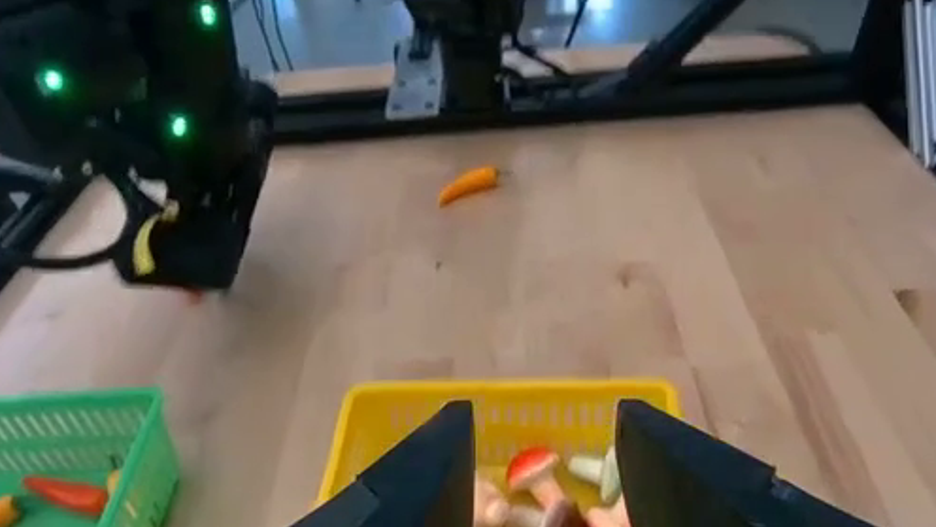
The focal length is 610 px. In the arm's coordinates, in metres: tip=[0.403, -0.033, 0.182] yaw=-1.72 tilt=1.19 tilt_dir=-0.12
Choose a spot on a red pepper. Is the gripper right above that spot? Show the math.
Red pepper: at (80, 497)
Spot straight below the gripper: below the image
Offset right in the image ≈ -0.230 m
Offset up in the image ≈ 0.102 m
Image right, in the arm's axes = (cos(yaw), sin(yaw)) = (cos(-1.72), sin(-1.72)) = (-0.149, -0.989)
Image up, in the arm's axes = (-sin(yaw), cos(yaw)) = (0.989, -0.149)
Move = offset right * image right + offset up * image up = -0.230 * (-0.149, -0.989) + 0.102 * (0.989, -0.149) = (0.135, 0.212) m
Goal = tip + move = (0.403, -0.033) + (0.135, 0.212) = (0.538, 0.179) m
Length of the move = sqrt(0.135^2 + 0.212^2) = 0.251 m
Lined up (within 0.02 m)? 0.251 >= 0.02, so no
